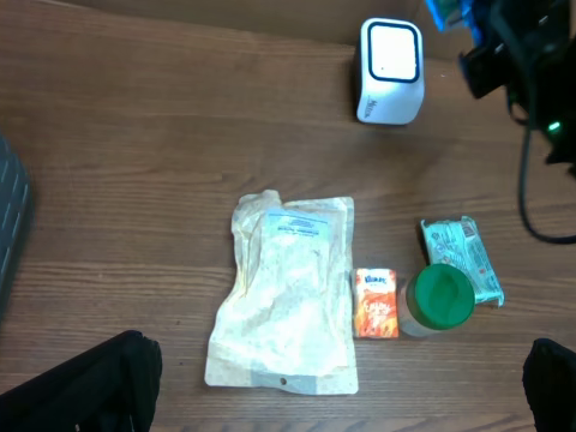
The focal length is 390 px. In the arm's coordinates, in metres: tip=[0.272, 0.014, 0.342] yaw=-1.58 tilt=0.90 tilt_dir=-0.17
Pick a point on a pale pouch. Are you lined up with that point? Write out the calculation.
Pale pouch: pixel (282, 336)
Where the gripper would land if it went straight down: (270, 384)
Offset right in the image: about 0.009 m
Offset up in the image: about 0.047 m
Image right, in the arm's axes = (cos(yaw), sin(yaw)) = (cos(-1.58), sin(-1.58)) = (-0.009, -1.000)
Image up, in the arm's axes = (-sin(yaw), cos(yaw)) = (1.000, -0.009)
Move = offset right * image right + offset up * image up = 0.009 * (-0.009, -1.000) + 0.047 * (1.000, -0.009) = (0.047, -0.009) m
Target = tip + move = (0.272, 0.014) + (0.047, -0.009) = (0.319, 0.005) m
Distance to move = sqrt(0.047^2 + (-0.009)^2) = 0.048 m
Lined up (within 0.02 m)? 0.048 >= 0.02, so no
